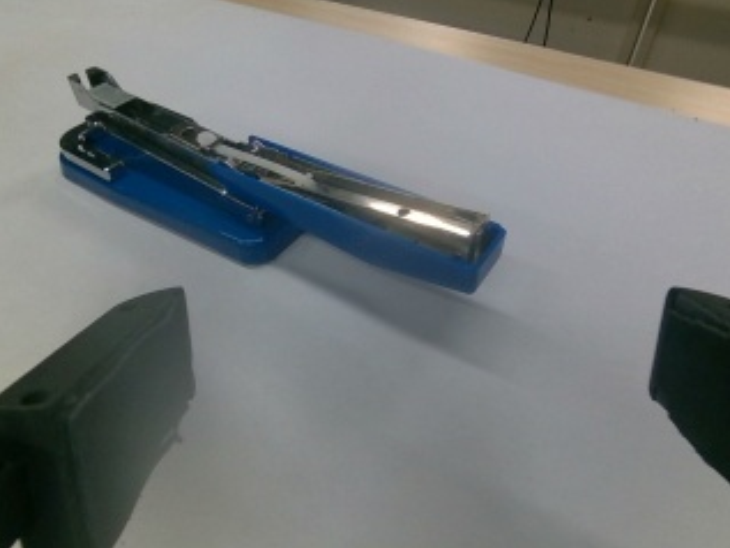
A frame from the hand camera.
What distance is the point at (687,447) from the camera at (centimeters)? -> 14 cm
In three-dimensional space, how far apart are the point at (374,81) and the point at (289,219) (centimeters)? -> 16 cm
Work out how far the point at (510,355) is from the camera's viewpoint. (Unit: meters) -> 0.17 m
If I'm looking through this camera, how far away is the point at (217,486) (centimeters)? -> 14 cm
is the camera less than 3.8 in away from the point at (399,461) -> No
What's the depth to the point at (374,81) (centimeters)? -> 31 cm
